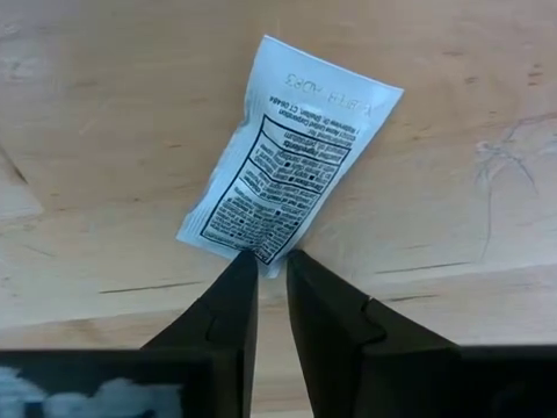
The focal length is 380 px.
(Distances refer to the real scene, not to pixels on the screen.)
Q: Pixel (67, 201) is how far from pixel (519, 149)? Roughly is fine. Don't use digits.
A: eleven centimetres
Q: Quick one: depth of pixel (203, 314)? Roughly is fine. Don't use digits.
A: seven centimetres
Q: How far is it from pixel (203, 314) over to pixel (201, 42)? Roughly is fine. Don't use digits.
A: five centimetres
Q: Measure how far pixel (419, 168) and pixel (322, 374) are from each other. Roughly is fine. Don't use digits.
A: five centimetres
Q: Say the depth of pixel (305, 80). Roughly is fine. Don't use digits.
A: eight centimetres
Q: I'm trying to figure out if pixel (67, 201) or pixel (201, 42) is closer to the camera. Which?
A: pixel (201, 42)
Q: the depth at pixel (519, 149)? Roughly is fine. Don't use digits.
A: nine centimetres
